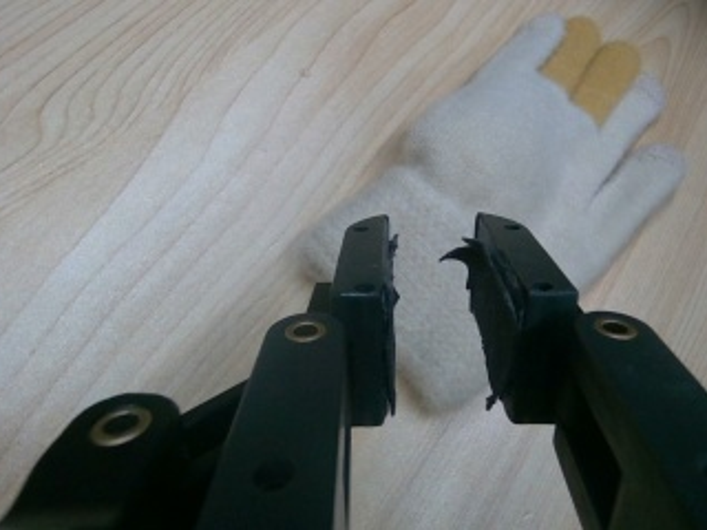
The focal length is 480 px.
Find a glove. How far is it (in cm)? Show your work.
Position in the image: (515, 153)
Edges: (419, 119), (586, 286)
Span in the image = √((586 − 419)² + (286 − 119)²) = 236 px
Real span ≈ 9.0 cm
Distance from the camera = focal length × real span ÷ span in the image = 480 × 9.0 ÷ 236 = 18.3 cm
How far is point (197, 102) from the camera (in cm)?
17.9
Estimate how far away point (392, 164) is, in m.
0.19
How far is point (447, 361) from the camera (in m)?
0.15
